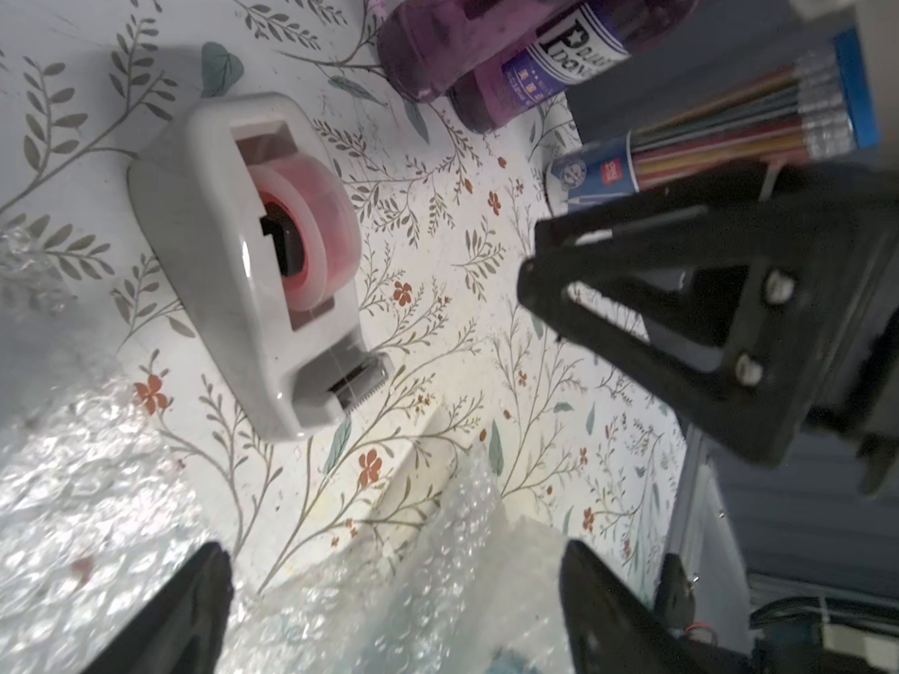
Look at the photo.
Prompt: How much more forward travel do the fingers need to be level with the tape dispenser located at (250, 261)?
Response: 7.2cm

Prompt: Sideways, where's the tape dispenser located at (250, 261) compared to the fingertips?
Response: left: 4.5cm

